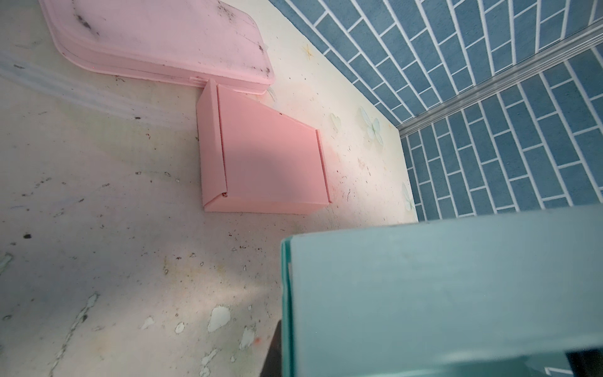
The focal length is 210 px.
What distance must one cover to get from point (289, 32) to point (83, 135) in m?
0.38

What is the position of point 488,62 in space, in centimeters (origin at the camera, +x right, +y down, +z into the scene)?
(51.2, -35.1, 55.6)

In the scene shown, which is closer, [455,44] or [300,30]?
[300,30]

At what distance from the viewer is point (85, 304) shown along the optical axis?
13.6 cm

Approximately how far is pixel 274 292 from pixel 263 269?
0.088 ft

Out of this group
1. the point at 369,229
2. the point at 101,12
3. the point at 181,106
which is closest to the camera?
the point at 369,229

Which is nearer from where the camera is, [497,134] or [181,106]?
[181,106]

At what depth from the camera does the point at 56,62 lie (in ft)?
0.51

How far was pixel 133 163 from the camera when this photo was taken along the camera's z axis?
0.565 ft

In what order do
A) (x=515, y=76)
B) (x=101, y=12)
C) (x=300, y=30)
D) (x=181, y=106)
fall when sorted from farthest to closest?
(x=515, y=76) > (x=300, y=30) > (x=181, y=106) > (x=101, y=12)

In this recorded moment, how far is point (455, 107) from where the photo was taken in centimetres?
67.1

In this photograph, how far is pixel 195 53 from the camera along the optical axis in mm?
202

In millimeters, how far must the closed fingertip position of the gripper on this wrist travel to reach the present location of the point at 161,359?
126

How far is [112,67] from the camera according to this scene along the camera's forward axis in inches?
6.64

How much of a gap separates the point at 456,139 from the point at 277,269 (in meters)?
0.73

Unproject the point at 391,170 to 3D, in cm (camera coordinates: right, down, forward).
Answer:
(27.3, -9.1, 58.9)

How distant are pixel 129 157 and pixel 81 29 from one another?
0.268ft

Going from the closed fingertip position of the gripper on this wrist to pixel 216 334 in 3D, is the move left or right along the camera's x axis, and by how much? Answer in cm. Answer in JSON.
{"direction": "left", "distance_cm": 6.6}

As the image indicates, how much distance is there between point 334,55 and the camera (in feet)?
1.68

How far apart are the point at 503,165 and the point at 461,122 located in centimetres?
17.2

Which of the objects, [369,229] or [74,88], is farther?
[74,88]

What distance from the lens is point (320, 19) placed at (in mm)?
438

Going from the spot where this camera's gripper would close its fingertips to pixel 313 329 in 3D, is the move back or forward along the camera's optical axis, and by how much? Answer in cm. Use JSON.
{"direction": "back", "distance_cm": 3.6}

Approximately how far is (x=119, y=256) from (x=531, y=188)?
0.81 m

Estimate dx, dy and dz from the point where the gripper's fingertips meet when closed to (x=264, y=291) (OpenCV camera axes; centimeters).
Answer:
(-3.0, 3.4, 13.2)

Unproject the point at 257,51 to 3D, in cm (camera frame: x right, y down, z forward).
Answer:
(-4.6, -18.1, 26.5)

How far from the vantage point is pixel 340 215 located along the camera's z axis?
36.0cm
